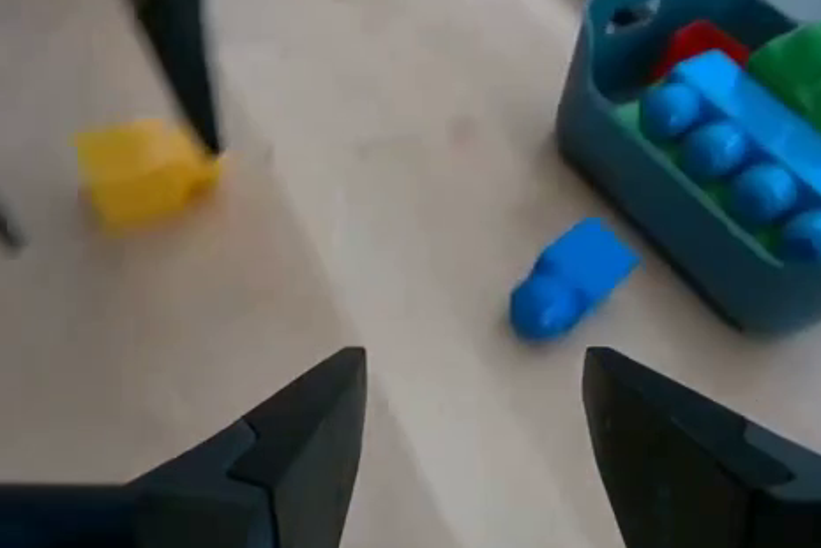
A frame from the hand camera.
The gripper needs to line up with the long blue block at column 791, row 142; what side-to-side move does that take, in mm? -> right: 173 mm
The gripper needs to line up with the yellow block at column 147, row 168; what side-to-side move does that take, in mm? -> left: 129 mm
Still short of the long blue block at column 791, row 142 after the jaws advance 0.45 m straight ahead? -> no
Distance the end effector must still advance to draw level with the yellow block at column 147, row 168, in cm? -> 14.9 cm
